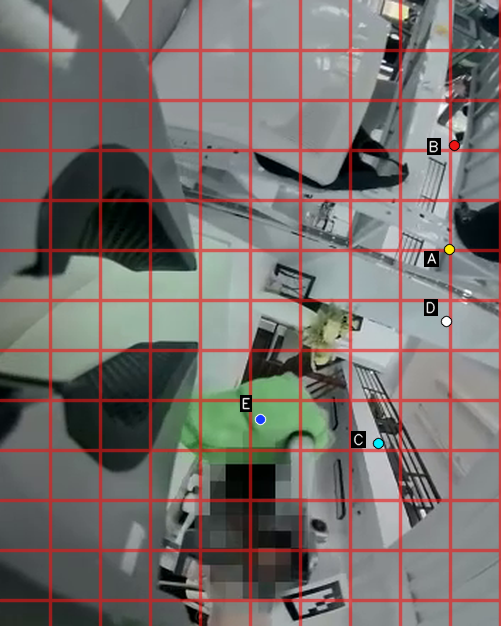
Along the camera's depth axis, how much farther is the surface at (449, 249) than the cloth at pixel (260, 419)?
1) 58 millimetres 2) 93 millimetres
2)
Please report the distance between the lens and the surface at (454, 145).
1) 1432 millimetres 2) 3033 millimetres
2)
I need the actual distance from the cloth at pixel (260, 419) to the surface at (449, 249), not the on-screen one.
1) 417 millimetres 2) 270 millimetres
1)
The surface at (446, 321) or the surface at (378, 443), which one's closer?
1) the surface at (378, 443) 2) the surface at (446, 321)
2)
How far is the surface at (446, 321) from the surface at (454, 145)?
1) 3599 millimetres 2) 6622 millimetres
2)
